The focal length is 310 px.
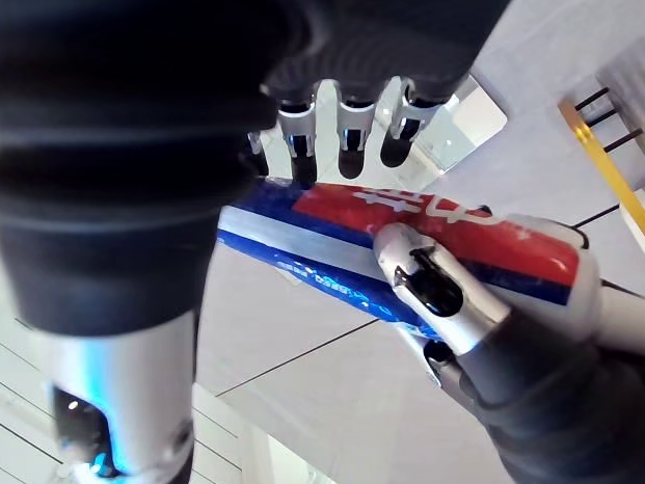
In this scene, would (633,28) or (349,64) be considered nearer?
(349,64)

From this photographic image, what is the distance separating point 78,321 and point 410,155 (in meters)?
0.539

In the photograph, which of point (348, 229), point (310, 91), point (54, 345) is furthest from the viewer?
point (348, 229)

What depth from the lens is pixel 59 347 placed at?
0.063 m

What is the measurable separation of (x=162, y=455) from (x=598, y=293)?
0.483ft

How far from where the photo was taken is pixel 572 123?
430mm

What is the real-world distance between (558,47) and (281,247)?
47.0 cm

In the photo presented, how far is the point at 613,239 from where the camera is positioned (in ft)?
1.667

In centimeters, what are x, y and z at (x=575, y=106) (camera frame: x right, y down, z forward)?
(34.0, -18.2, 43.3)

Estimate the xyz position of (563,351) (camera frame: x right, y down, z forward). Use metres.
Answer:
(0.076, 0.035, 0.100)

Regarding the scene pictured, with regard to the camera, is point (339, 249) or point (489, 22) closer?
point (489, 22)

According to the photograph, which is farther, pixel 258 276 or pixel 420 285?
pixel 258 276

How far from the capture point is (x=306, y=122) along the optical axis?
137 mm

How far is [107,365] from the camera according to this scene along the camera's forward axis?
0.065 meters

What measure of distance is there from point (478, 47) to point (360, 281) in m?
0.099

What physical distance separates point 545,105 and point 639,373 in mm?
457

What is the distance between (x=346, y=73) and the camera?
0.240 feet

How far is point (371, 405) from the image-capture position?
0.882m

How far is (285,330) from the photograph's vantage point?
829 millimetres

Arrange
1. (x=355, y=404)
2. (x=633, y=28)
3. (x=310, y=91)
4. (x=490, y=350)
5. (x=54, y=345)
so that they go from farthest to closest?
1. (x=355, y=404)
2. (x=633, y=28)
3. (x=310, y=91)
4. (x=490, y=350)
5. (x=54, y=345)

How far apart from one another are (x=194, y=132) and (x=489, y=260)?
0.112m

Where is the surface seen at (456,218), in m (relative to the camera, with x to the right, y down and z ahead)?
(0.057, -0.010, 0.136)

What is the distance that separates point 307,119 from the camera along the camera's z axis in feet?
0.448
